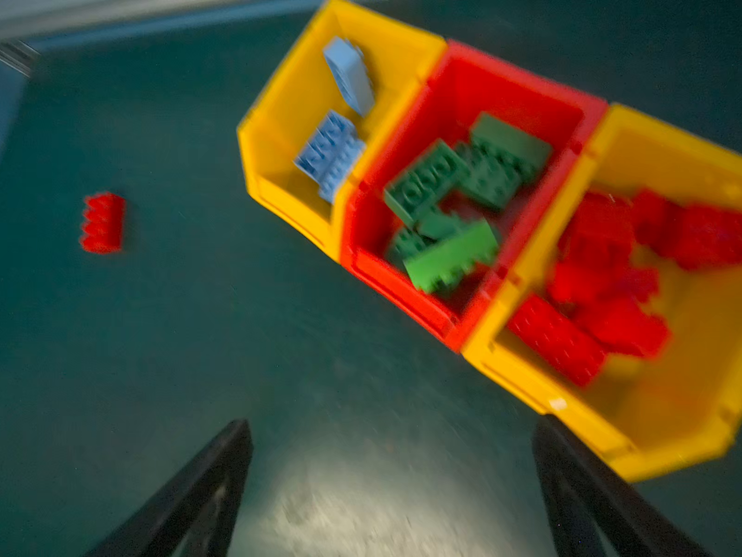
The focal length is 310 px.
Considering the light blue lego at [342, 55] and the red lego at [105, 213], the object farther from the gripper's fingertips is the red lego.
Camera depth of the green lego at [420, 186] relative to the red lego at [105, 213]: closer.
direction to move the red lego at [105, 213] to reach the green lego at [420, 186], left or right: right
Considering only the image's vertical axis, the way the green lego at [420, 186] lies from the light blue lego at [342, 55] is down.
